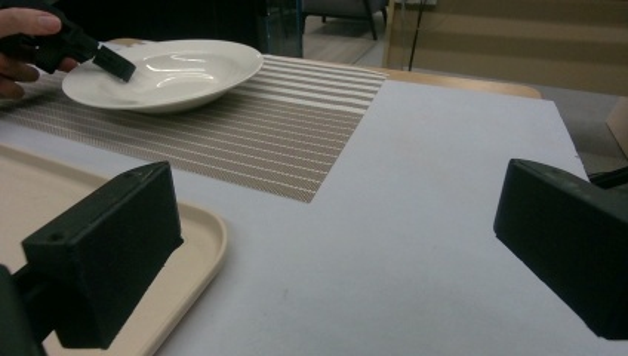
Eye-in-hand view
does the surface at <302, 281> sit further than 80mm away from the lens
yep
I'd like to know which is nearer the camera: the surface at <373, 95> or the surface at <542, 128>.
the surface at <542, 128>
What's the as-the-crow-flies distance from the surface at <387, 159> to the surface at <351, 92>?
146mm
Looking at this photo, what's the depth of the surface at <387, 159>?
277mm
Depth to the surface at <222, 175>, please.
261mm
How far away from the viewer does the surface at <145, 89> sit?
389mm
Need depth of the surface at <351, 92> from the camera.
393mm
